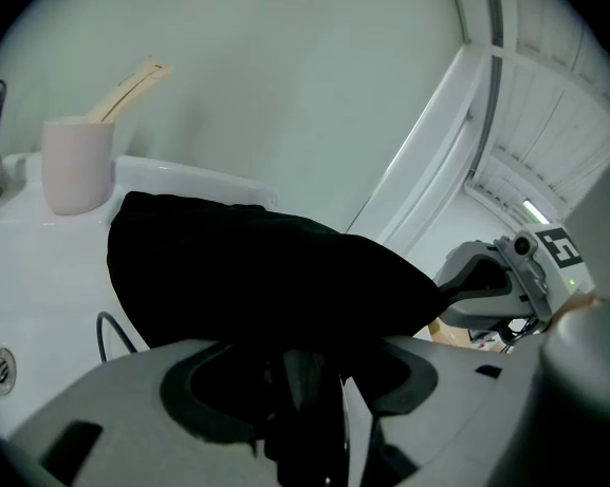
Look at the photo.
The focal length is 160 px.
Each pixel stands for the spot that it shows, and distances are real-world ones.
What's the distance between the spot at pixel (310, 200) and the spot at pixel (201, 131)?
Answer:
17.4 in.
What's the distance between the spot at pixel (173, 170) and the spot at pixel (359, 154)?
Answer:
26.4 in.
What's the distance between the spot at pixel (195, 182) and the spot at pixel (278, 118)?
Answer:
10.9 in.
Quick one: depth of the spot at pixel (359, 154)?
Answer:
24.5 in.
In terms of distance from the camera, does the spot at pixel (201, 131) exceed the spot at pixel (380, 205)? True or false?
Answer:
False.
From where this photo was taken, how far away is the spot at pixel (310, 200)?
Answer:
24.7 in.
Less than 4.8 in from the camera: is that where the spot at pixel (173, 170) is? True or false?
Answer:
False.
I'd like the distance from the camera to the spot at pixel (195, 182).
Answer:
8.3 in.
